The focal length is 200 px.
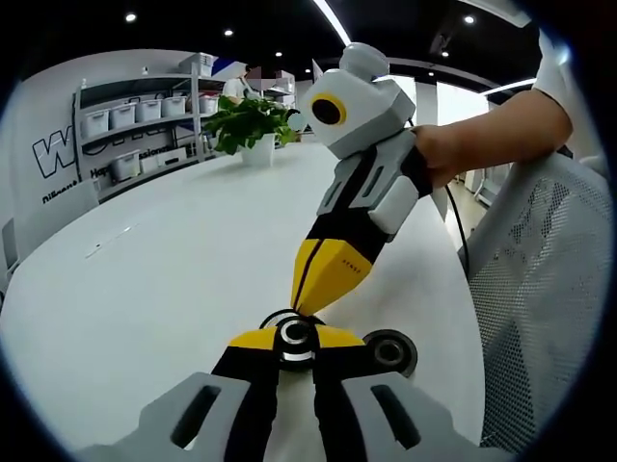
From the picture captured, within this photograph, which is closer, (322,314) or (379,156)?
(379,156)

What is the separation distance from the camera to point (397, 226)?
10.5 cm

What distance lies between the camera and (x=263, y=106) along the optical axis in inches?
25.81

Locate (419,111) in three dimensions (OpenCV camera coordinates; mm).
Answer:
(3118, -3373, 4129)

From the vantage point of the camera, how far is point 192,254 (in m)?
0.237

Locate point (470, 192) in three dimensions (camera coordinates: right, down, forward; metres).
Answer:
(3.611, -0.924, 3.282)

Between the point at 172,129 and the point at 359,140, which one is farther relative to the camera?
the point at 172,129

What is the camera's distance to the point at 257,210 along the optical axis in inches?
13.94

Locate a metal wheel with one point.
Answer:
(295, 339)

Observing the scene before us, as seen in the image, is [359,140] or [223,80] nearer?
[359,140]

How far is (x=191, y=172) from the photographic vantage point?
0.814 meters

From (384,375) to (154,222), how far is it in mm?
444

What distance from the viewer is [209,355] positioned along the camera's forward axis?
12.0 cm

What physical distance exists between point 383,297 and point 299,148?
49.54 inches

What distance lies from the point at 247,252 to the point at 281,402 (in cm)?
17.6

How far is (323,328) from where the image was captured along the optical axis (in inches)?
4.08

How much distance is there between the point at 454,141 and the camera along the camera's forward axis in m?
0.132

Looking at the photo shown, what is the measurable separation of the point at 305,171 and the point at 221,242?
0.421 m
